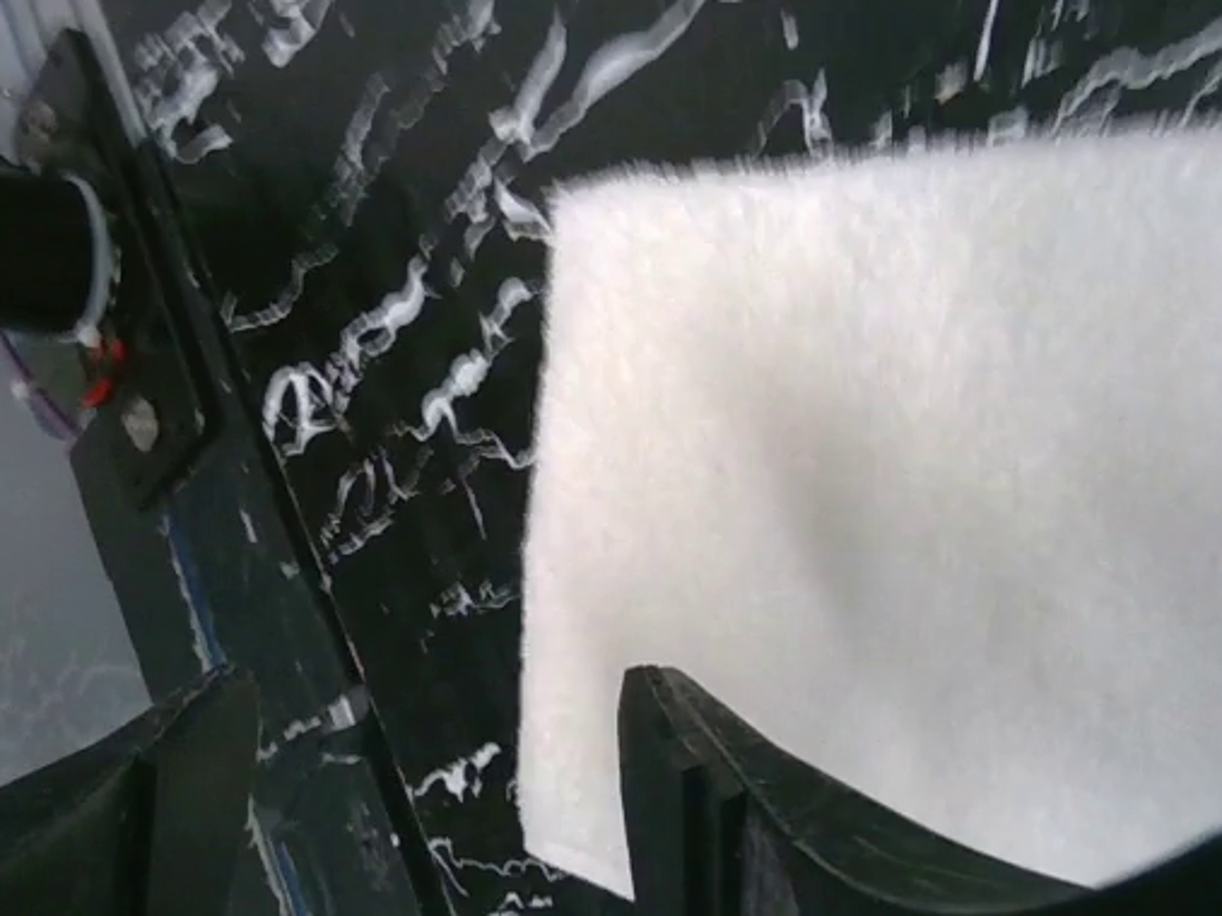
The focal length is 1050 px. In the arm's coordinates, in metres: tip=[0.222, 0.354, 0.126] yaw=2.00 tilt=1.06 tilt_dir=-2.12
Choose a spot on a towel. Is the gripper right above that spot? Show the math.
Towel: at (1027, 420)
Spot straight below the gripper: (769, 622)
Error right in the image ≈ 0.049 m
Error up in the image ≈ 0.040 m
Image right, in the arm's axes = (cos(yaw), sin(yaw)) = (cos(2.00), sin(2.00)) = (-0.416, 0.909)
Image up, in the arm's axes = (-sin(yaw), cos(yaw)) = (-0.909, -0.416)
Move = error right × image right + error up × image up = 0.049 × (-0.416, 0.909) + 0.040 × (-0.909, -0.416) = (-0.057, 0.028) m
Goal = tip + move = (0.222, 0.354) + (-0.057, 0.028) = (0.165, 0.382) m
Distance to move = √((-0.057)² + 0.028²) = 0.064 m
Lined up (within 0.02 m)? 0.064 ≥ 0.02, so no
